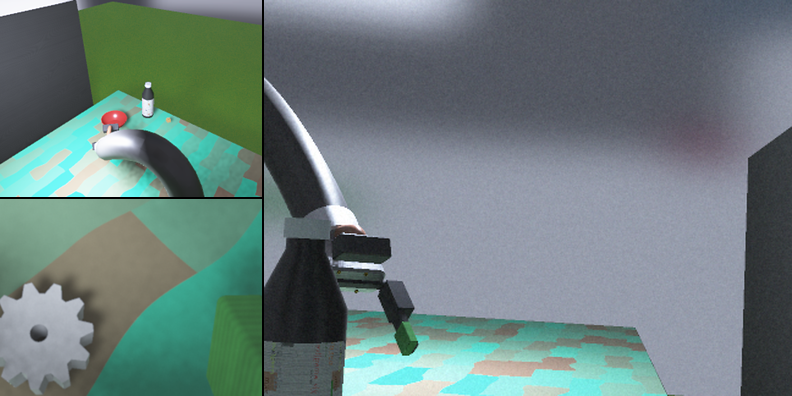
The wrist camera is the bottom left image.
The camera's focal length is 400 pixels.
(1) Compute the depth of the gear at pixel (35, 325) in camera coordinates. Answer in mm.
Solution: 148 millimetres.
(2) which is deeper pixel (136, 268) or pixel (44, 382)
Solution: Pixel (136, 268).
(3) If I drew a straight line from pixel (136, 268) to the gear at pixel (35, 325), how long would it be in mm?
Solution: 55 millimetres.
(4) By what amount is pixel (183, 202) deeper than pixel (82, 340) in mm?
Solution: 41 millimetres.
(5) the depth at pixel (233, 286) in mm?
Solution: 183 millimetres.
